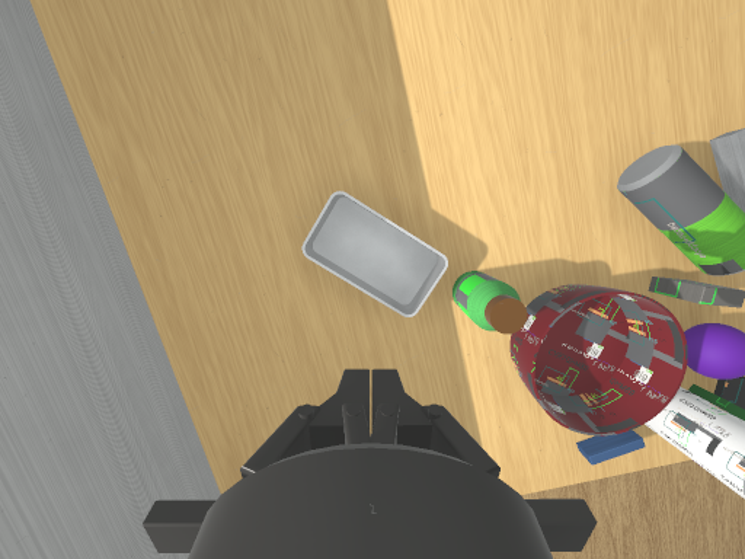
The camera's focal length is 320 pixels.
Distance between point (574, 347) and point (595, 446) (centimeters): 12.0 cm
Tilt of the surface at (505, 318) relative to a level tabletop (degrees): 0°
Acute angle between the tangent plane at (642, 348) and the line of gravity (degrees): 7°
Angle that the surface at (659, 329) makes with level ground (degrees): 86°
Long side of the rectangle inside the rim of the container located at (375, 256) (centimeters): 12.3 cm
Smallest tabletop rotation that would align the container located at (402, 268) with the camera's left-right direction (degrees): 32°
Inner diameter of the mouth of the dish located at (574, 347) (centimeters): 13.9 cm
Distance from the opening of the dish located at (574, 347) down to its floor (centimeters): 5.9 cm
